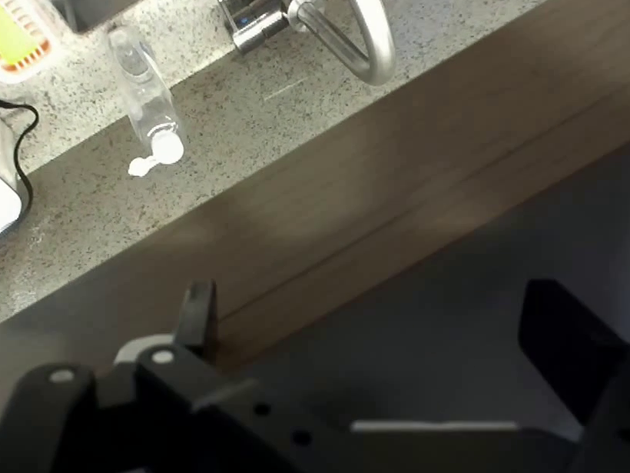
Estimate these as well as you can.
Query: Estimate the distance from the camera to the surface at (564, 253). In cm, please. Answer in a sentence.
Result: By my estimate, the surface at (564, 253) is 17.6 cm from the camera.
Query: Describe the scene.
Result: A speckled stone counter runs diagonally across the view, with a metal faucet and a clear bottle with a white cap on it. Below the counter edge is a brown wood-look front, and the area beyond it is dark. Black gripper parts show along the bottom of the photo.
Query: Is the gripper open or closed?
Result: The gripper is open.
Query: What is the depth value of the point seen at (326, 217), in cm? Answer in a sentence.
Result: The camera is separated from the point seen at (326, 217) by 17.1 cm.
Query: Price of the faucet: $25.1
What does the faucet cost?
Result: The faucet costs $25.1.
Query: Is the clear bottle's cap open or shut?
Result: The bottle's white flip cap is open.
